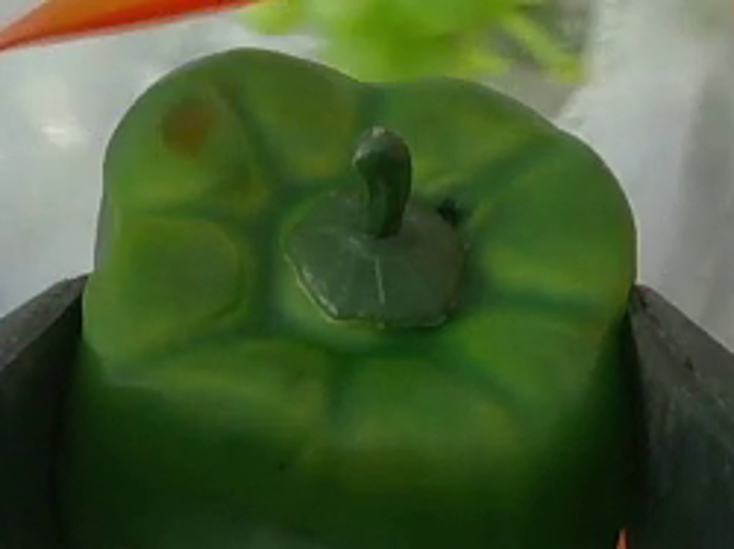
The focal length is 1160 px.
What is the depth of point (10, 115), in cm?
44.1
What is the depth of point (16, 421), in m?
0.11
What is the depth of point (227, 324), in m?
0.12
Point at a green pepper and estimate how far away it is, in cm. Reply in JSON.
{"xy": [347, 447], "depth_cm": 11.5}
